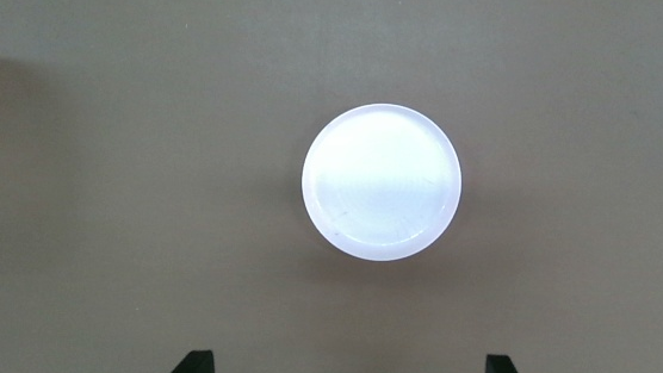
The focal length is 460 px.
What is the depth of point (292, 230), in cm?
55.9
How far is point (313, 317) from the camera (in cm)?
57.9
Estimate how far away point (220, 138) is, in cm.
53.7
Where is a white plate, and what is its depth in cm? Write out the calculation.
Position in the image: (382, 181)
Opposite edges: (302, 182), (460, 182)
Apparent span = 460 - 302 = 158 px
Real span ≈ 18.4 cm
Depth = focal length · real span / apparent span = 460 · 18.4 / 158 = 53.6 cm
